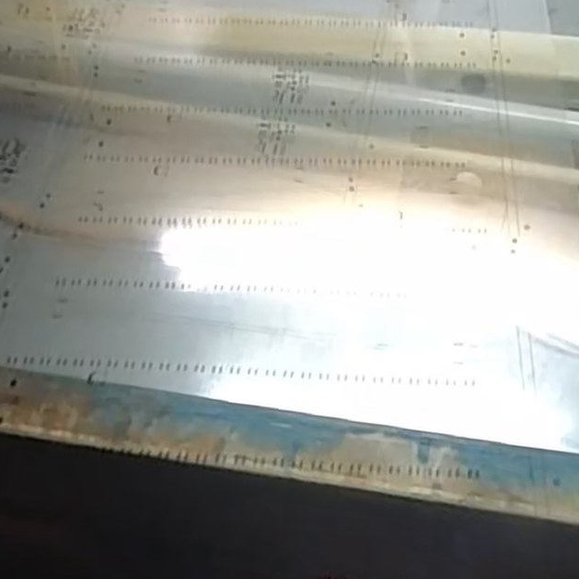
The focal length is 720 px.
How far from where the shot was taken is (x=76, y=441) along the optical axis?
0.286m

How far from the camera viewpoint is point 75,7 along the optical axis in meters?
0.391

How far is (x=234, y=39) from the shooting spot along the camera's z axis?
14.51 inches

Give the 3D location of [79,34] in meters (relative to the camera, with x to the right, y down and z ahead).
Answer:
(-0.114, -0.139, 0.381)

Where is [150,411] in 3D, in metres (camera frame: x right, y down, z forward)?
(-0.050, 0.041, 0.285)

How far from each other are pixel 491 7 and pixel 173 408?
0.844 ft

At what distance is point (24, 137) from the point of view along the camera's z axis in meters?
0.351

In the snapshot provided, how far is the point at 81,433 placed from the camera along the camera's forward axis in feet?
0.936

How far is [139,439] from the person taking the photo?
28.2 centimetres

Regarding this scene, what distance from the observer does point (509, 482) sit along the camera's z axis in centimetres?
25.9

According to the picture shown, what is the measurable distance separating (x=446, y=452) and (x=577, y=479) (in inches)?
1.75

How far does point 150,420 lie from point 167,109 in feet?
0.494

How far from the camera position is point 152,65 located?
366 mm

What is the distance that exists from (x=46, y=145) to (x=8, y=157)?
1.7 centimetres

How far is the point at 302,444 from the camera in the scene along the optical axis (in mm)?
271

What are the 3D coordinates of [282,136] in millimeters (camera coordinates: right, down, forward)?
(-3, -74, 335)
